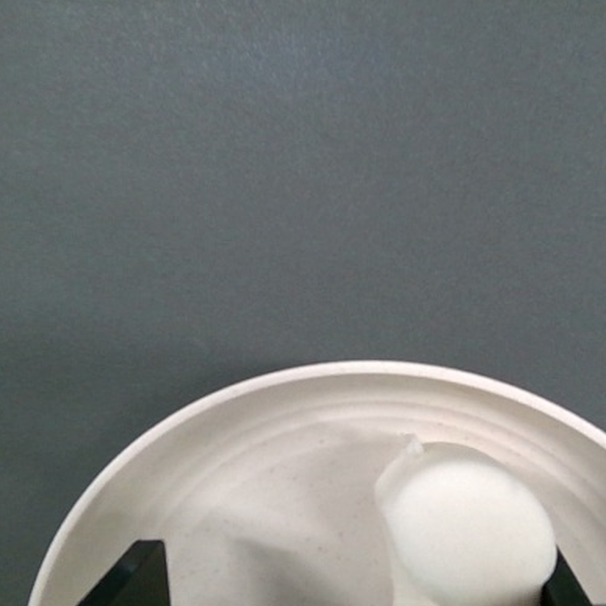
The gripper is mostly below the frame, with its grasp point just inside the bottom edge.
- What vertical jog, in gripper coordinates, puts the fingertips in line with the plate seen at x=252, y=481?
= 22 millimeters up
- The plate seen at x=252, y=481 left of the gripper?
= Yep
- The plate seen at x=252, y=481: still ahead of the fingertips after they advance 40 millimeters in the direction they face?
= Nope
